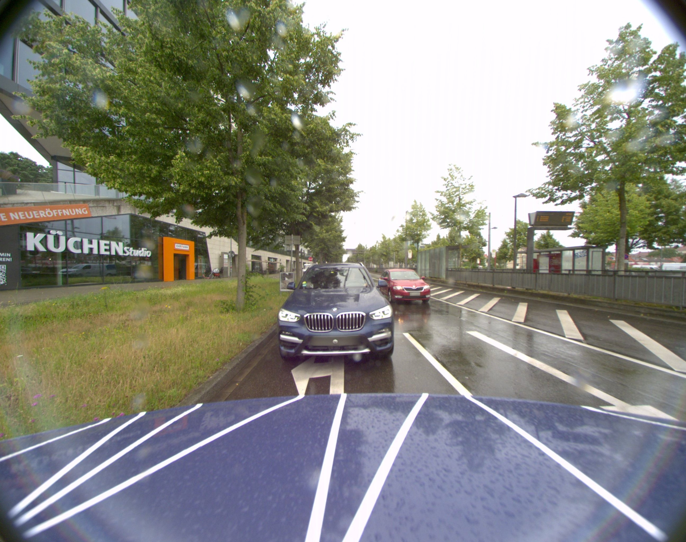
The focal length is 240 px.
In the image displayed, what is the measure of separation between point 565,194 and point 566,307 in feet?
14.0

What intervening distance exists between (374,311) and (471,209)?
664 inches

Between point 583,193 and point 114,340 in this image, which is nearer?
point 114,340

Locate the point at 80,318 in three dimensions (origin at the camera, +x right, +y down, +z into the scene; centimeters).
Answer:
(-698, 118, 637)

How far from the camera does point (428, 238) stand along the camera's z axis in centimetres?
2681

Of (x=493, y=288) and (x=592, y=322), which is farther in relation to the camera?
(x=493, y=288)

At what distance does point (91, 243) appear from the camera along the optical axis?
1567 cm

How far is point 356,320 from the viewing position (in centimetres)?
341

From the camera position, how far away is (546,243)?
1465 inches

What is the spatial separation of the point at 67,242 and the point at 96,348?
1634cm

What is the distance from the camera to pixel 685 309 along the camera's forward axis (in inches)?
225

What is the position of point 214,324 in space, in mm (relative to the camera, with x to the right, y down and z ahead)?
(-3072, 1211, 5703)

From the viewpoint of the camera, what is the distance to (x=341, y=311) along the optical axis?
3.60 meters

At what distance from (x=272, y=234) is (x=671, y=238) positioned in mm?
37623

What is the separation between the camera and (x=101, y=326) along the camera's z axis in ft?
18.6

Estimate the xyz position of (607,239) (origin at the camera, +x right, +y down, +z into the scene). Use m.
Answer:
(19.17, -2.49, 17.55)

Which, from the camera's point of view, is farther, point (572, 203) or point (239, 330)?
point (572, 203)

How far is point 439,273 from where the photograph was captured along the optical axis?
65.8ft

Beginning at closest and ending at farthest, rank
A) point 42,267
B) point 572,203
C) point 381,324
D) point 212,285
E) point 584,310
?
point 381,324 → point 584,310 → point 572,203 → point 212,285 → point 42,267

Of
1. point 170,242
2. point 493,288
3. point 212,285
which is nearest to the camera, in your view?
point 493,288

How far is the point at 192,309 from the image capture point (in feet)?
25.5

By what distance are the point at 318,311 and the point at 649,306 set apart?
8.93 meters

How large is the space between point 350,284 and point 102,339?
517 centimetres
